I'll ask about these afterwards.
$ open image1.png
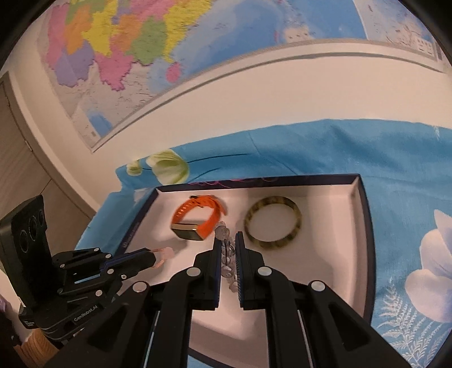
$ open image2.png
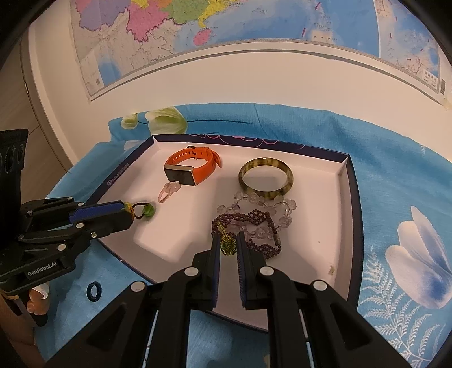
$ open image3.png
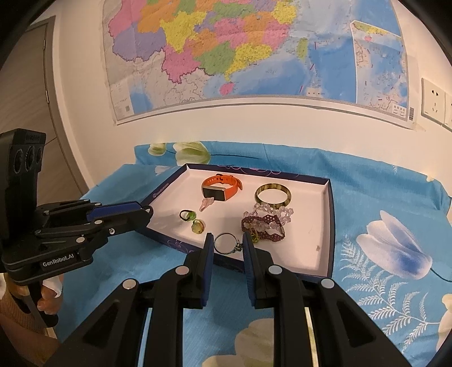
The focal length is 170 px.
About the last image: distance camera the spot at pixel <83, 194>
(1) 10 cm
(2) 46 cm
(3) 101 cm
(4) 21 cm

(3)

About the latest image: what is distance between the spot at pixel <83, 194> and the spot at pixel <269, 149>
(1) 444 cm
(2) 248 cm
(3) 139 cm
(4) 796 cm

(3)

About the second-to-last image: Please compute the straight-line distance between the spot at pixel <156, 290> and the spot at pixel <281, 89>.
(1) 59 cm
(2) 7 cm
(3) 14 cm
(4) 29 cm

(4)

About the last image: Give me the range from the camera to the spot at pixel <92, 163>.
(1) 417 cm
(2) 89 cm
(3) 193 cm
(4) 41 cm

(2)

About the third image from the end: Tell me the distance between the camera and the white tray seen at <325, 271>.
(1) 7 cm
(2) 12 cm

(2)

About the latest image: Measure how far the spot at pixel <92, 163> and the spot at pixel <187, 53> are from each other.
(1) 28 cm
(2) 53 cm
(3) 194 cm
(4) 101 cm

(4)

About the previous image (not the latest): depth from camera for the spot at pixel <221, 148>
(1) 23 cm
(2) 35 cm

(1)

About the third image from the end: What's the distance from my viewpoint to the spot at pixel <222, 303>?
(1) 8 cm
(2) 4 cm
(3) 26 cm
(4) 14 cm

(4)

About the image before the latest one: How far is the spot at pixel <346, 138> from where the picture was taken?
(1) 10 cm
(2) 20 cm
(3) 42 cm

(2)

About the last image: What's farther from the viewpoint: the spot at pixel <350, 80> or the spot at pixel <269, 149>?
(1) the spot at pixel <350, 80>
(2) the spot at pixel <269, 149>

(2)

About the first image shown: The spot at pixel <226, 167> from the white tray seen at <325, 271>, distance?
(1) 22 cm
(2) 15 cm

(1)

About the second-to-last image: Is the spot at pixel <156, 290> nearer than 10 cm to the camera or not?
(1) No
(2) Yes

(2)

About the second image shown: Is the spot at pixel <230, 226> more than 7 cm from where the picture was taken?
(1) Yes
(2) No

(1)

